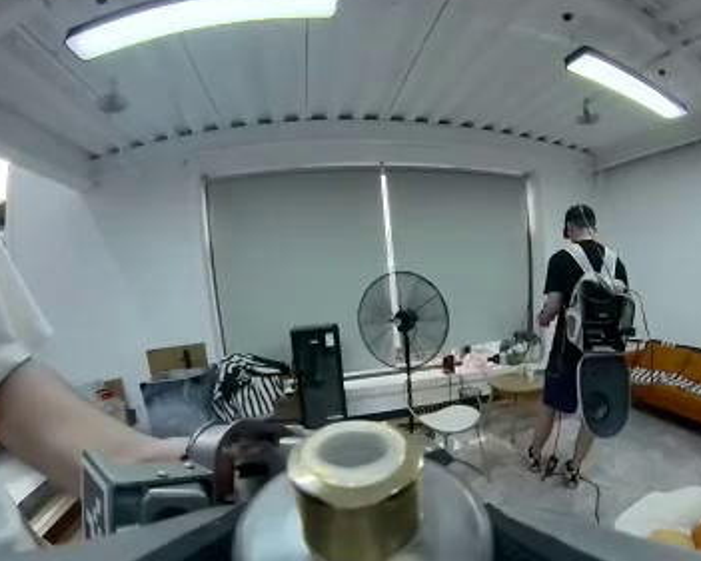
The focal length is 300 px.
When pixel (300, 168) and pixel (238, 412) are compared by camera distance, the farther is pixel (300, 168).
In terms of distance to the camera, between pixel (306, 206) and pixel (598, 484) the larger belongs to pixel (306, 206).
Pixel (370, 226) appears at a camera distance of 3.18 m.
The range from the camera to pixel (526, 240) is 3.43 m.
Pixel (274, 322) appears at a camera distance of 2.99 m.
